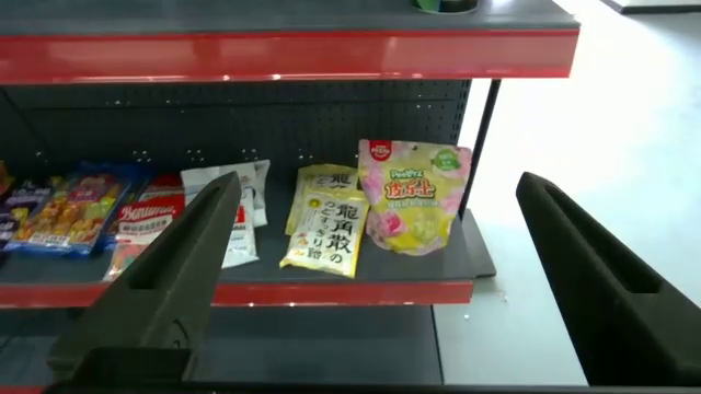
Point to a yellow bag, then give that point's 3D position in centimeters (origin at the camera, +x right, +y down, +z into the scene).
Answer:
(326, 219), at (-4.6, 3.8, 67.0)

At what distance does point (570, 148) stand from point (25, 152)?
1.90m

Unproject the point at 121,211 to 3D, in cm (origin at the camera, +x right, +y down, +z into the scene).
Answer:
(-43.6, 2.4, 67.7)

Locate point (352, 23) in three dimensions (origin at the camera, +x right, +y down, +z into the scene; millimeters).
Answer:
(0, -149, 303)

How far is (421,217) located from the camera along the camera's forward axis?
1.932 feet

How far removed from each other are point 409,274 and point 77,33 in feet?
1.73

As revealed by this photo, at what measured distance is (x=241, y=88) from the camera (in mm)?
672

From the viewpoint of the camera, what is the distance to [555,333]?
3.368 ft

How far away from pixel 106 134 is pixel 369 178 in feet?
1.88

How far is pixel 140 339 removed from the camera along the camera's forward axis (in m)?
0.07

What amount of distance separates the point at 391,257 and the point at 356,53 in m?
0.40

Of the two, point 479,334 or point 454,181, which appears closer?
point 454,181

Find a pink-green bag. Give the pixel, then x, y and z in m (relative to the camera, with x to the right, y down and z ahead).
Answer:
[414, 196], at (0.100, -0.004, 0.574)

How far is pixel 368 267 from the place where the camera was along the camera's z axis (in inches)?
24.49

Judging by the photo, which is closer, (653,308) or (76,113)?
(653,308)

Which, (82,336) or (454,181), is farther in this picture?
(454,181)

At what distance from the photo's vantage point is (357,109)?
713 mm

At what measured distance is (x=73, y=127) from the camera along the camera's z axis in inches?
28.65

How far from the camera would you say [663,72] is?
2.01 m
